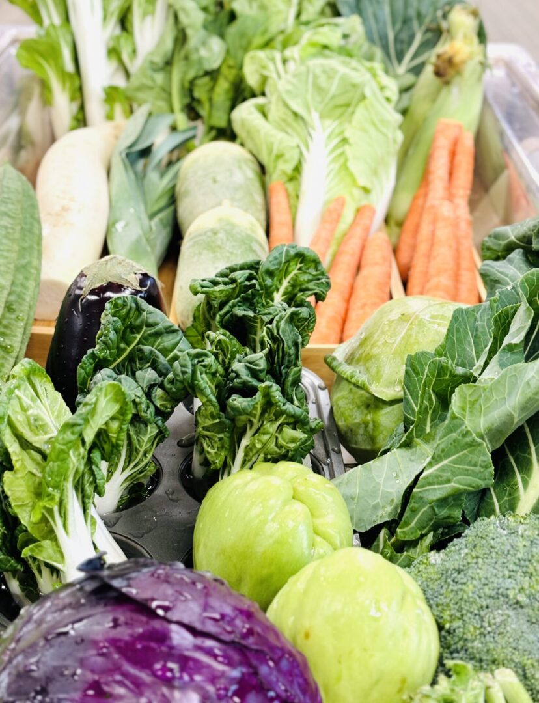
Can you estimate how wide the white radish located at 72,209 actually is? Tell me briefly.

The white radish located at 72,209 measures 7.6 cm across.

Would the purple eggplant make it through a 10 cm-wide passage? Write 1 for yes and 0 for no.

1

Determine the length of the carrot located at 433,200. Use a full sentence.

The real-world length of the carrot located at 433,200 comes to approximately 20.1 cm.

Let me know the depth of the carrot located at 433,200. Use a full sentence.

The estimated depth of the carrot located at 433,200 from the camera is 112.2 cm.

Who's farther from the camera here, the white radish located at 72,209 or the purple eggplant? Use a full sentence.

Of the white radish located at 72,209 and the purple eggplant, the one sitting further away is the white radish.

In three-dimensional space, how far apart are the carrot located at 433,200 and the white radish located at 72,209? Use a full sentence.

The white radish located at 72,209 lies at a distance from the carrot located at 433,200 of about 39.6 cm.

